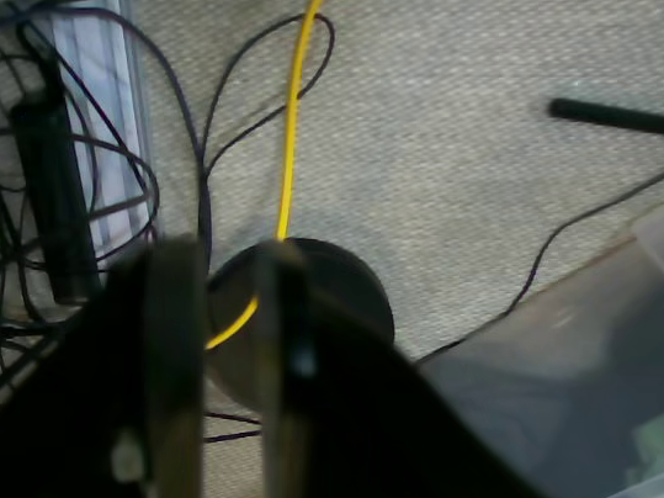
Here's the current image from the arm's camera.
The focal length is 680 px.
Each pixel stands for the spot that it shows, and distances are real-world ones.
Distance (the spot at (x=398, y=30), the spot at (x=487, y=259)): 24.9 cm
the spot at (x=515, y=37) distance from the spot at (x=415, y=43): 8.4 cm
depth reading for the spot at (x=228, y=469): 84.9 cm
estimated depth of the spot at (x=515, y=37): 63.4 cm
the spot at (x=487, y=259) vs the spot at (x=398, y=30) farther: the spot at (x=487, y=259)
